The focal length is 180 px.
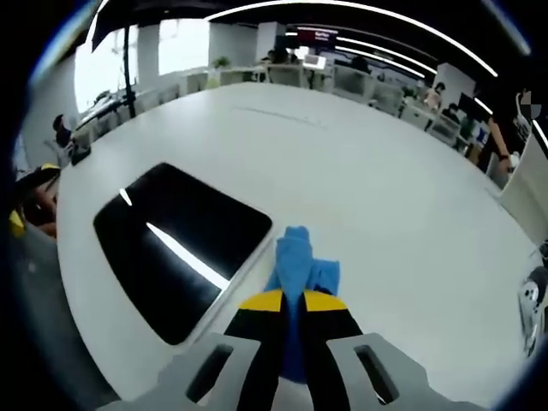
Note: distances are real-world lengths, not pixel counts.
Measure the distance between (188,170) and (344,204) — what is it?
227mm

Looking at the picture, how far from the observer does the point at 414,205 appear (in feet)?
0.78

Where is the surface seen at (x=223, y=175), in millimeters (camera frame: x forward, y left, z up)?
(239, 84, 48)

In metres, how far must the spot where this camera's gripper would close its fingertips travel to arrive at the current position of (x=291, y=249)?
0.03

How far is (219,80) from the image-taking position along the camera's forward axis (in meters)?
2.87

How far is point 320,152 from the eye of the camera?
0.31 m

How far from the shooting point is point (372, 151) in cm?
35.0

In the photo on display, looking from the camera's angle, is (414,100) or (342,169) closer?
(342,169)

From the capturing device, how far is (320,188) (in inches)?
9.30

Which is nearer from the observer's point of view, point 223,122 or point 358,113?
point 223,122

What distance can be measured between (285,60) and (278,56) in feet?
0.30

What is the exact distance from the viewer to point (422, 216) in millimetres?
222

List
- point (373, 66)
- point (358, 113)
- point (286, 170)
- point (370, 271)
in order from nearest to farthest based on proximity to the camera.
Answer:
point (370, 271), point (286, 170), point (358, 113), point (373, 66)

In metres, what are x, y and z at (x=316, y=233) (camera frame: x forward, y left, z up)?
(0.186, -0.033, -0.024)

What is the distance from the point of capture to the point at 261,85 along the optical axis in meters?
0.87

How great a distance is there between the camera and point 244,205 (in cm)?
19.5

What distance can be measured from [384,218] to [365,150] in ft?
0.65

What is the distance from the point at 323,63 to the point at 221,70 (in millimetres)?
2093

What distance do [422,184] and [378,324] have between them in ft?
0.99

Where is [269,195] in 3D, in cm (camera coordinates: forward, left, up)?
(21.8, 1.8, 1.7)

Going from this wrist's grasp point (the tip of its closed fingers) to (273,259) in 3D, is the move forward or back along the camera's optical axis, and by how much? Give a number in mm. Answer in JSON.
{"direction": "forward", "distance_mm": 32}

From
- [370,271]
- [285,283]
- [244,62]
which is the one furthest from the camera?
[244,62]

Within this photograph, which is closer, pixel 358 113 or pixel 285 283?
pixel 285 283

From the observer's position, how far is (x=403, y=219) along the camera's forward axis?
213 millimetres

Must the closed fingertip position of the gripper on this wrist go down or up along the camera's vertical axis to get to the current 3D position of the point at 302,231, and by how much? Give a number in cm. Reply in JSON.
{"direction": "up", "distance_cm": 3.8}

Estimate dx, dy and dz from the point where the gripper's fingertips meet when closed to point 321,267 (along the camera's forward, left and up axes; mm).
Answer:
(1, -16, 12)

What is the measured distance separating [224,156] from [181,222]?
145 millimetres
